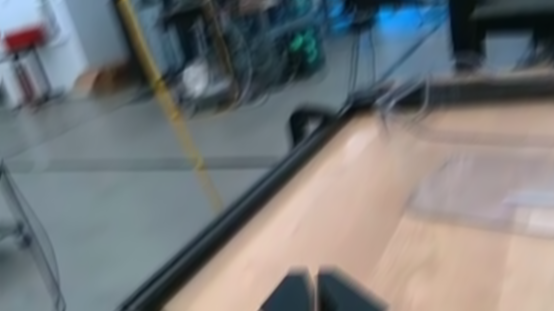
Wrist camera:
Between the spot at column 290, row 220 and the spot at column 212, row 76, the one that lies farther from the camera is the spot at column 212, row 76.
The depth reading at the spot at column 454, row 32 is 4 feet.
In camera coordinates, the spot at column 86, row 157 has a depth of 15 feet.
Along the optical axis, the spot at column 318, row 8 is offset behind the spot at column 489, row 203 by 17 feet.
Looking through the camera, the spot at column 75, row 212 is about 11 feet away.
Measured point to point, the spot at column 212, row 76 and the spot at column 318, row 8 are 5 feet apart.
